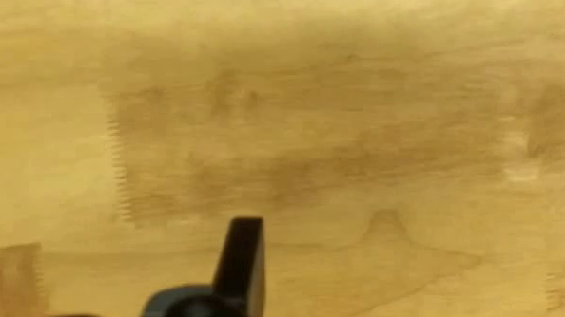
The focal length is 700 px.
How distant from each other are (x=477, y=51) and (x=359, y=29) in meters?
0.062

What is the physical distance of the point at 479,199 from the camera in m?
0.365

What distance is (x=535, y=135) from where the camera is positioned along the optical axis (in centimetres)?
36.0

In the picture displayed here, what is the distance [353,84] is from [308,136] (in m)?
0.035

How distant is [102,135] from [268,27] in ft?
0.331

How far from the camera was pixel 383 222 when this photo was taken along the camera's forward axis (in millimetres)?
366

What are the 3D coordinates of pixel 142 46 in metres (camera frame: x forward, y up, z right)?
(0.357, 0.056, -0.070)

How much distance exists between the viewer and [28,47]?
0.357m

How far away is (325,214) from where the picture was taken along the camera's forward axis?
1.201ft

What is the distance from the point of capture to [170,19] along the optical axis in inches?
13.98

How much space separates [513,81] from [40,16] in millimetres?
242

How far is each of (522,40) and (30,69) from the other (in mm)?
250

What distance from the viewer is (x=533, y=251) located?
0.368m

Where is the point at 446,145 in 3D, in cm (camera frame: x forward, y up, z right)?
(36.1, 0.7, 8.6)

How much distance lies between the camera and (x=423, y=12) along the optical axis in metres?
0.353

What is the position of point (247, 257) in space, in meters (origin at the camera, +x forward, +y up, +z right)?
(0.135, -0.019, -0.007)

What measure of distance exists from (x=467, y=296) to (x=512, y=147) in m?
0.084

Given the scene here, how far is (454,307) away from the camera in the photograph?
0.372 m
